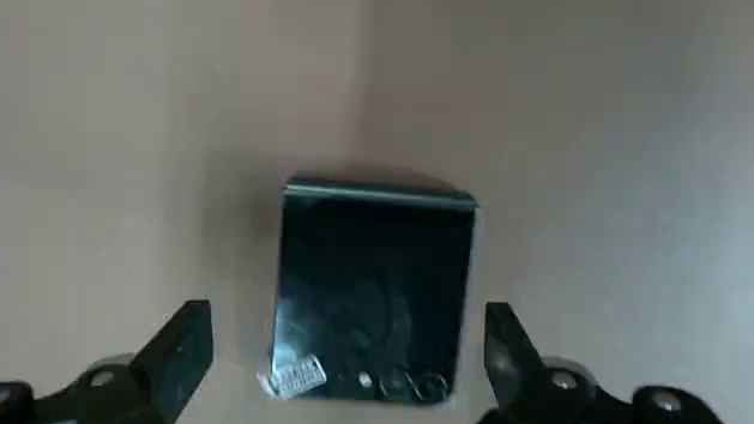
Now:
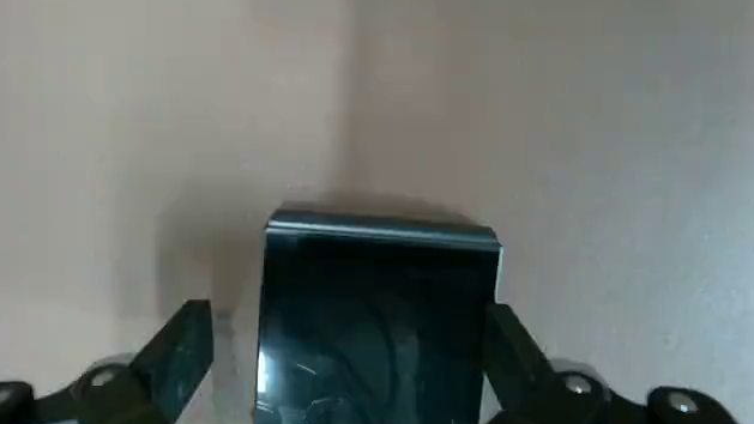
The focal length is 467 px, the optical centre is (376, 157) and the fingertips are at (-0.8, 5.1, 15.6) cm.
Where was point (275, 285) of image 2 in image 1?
[291, 242]
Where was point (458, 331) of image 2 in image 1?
[445, 278]
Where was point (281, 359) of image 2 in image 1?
[295, 307]
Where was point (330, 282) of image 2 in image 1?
[341, 234]
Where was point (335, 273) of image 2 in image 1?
[345, 227]
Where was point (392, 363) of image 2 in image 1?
[388, 311]
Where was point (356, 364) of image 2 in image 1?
[357, 312]
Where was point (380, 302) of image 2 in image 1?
[378, 256]
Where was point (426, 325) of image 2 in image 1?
[416, 277]
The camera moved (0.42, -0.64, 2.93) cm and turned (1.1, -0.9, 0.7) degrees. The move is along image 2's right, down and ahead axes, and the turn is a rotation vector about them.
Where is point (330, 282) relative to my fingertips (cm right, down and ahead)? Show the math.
In image 1: (341, 234)
Lens distortion: small
With the camera's turn undone = (341, 234) rotated by (-1.1, 0.9, -0.7) degrees = (349, 244)
Shift in y = 244 - 282 = -38 px
Pixels from centre = 244 - 157 = 87 px
Depth = (focal length · move down - pixels from centre · move ahead) / shift = (467 · (-0.64) - 87 · 2.93) / (-38) = (-298.88 - 254.91) / (-38) = -553.79 / (-38) = 14.6 cm
Right of the camera = (x - centre x) · depth / focal length = (330 - 376) · 14.6 / 467 = -1.4 cm
Down from the camera = (y - centre y) · depth / focal length = (282 - 157) · 14.6 / 467 = 3.9 cm
From the fingertips = (right, down, depth) - fingertips = (-1.4, 3.9, 14.6) - (-0.8, 5.1, 15.6) = (-0.6, -1.2, -1.0) cm
Between the fingers? maybe
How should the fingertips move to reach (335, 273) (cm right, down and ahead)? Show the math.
In image 1: (345, 227)
Lens distortion: small
With the camera's turn undone = (345, 227) rotated by (-1.1, 0.9, -0.7) degrees = (353, 236)
Shift in y = 236 - 273 = -37 px
Pixels from centre = 236 - 157 = 79 px
Depth = (focal length · move down - pixels from centre · move ahead) / shift = (467 · (-0.64) - 79 · 2.93) / (-37) = (-298.88 - 231.47) / (-37) = -530.35 / (-37) = 14.3 cm
Right of the camera = (x - centre x) · depth / focal length = (335 - 376) · 14.3 / 467 = -1.3 cm
Down from the camera = (y - centre y) · depth / focal length = (273 - 157) · 14.3 / 467 = 3.6 cm
From the fingertips = (right, down, depth) - fingertips = (-1.3, 3.6, 14.3) - (-0.8, 5.1, 15.6) = (-0.5, -1.5, -1.3) cm
Between the fingers? maybe
